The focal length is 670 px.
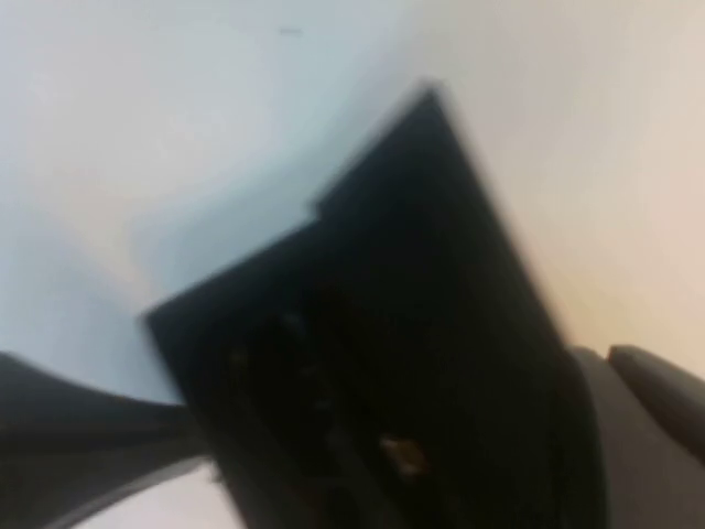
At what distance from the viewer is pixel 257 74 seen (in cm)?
25.8

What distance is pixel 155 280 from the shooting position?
0.264 m

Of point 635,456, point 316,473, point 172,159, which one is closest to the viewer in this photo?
point 635,456

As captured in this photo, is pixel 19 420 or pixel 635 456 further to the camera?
pixel 19 420

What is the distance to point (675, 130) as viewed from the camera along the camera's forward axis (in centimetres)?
22.2

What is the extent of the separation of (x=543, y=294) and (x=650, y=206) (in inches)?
1.77

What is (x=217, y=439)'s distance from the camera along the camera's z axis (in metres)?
0.224

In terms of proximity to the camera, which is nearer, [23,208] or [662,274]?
[662,274]

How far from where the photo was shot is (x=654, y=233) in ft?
0.733

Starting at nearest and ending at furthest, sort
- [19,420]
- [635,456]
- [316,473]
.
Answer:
[635,456]
[19,420]
[316,473]

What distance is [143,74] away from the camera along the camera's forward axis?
0.881ft

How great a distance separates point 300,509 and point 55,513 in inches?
2.88

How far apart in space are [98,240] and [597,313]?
19.1cm

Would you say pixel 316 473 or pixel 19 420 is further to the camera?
pixel 316 473

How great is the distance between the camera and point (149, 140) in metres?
0.267

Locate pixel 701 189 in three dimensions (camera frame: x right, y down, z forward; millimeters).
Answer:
(115, -29, 220)

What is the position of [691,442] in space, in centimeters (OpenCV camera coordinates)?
(4.2, 2.0, 8.4)

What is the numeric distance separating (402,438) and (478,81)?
12.7cm

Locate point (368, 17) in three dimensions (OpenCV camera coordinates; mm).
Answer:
(7, -97, 248)

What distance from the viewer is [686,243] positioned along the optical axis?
22.1 centimetres

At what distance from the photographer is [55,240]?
0.274 meters

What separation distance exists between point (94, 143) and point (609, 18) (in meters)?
0.199

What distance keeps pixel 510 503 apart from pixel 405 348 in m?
0.054
